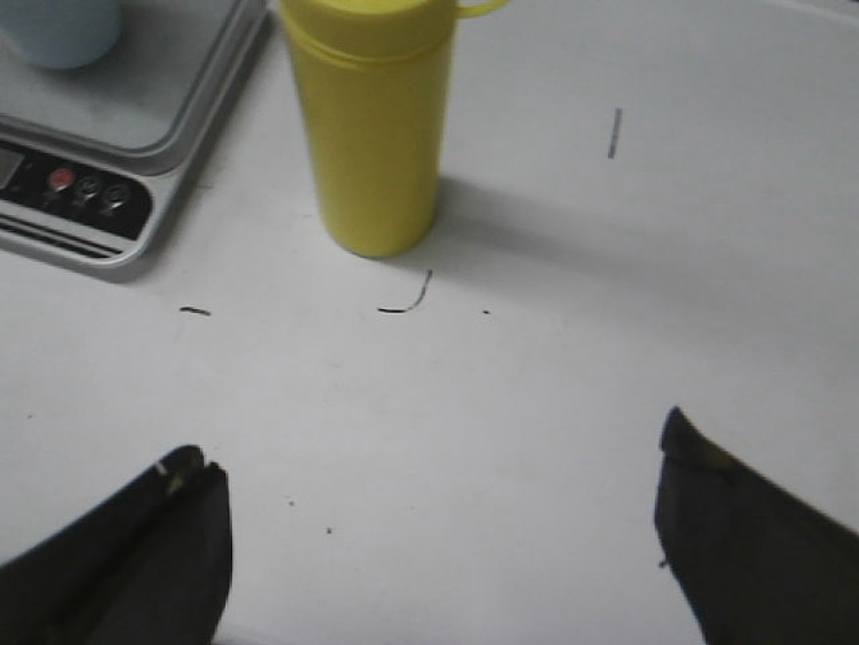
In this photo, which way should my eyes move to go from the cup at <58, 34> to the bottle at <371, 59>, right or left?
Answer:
Right
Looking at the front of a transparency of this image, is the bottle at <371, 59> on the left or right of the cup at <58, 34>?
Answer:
Right
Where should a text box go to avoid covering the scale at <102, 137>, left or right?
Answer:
Right
